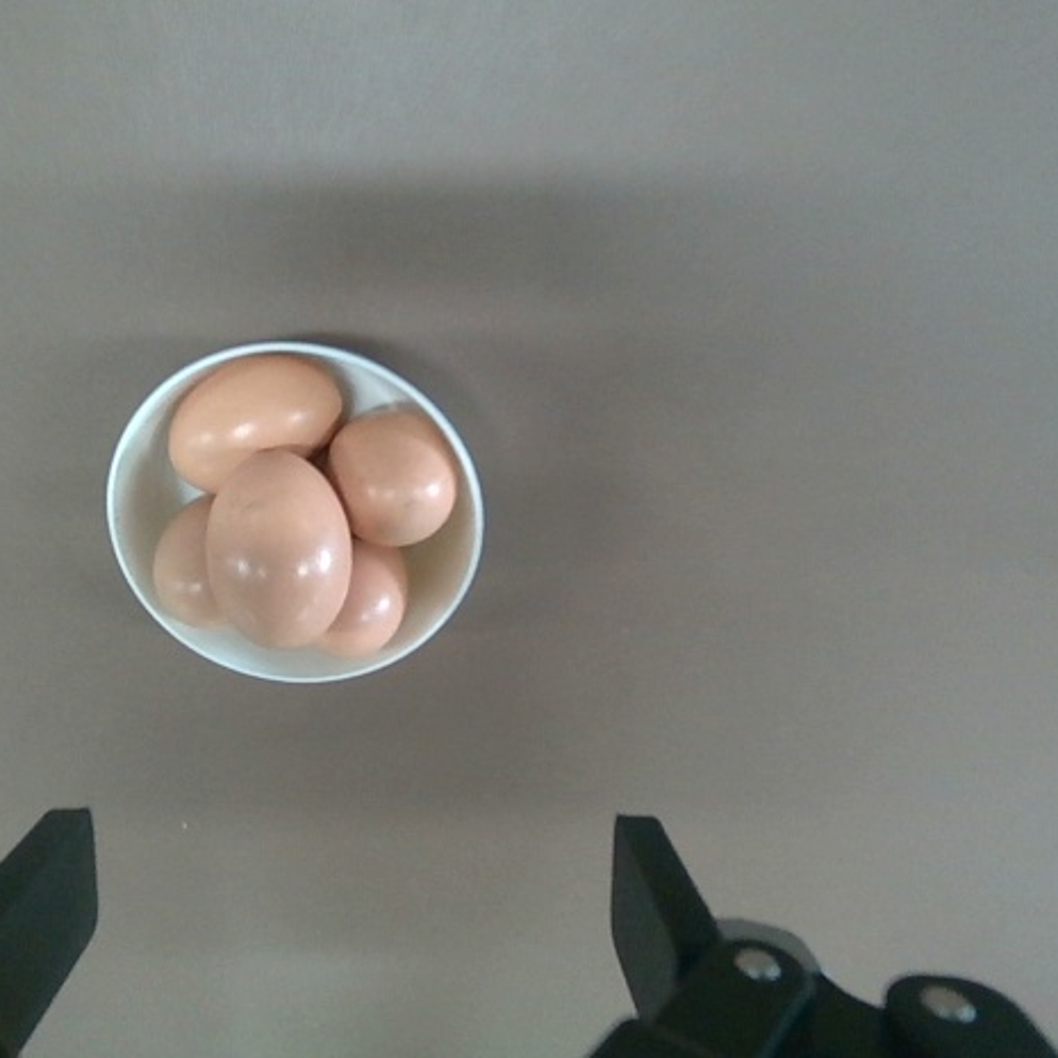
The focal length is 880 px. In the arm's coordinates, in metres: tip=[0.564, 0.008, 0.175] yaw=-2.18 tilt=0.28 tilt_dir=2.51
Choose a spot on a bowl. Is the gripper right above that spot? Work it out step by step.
Bowl: at (463, 565)
Going straight down, the gripper lands at: (385, 547)
Error right in the picture ≈ 0.025 m
Error up in the picture ≈ -0.010 m
Picture right, in the arm's axes = (cos(yaw), sin(yaw)) = (cos(-2.18), sin(-2.18)) = (-0.572, -0.820)
Picture up, in the arm's axes = (-sin(yaw), cos(yaw)) = (0.820, -0.572)
Move = error right · picture right + error up · picture up = 0.025 · (-0.572, -0.820) + (-0.010) · (0.820, -0.572) = (-0.022, -0.015) m
New position = tip + move = (0.564, 0.008) + (-0.022, -0.015) = (0.542, -0.007) m
Length of the move = √((-0.022)² + (-0.015)²) = 0.027 m
Lined up (within 0.02 m)? 0.027 ≥ 0.02, so no
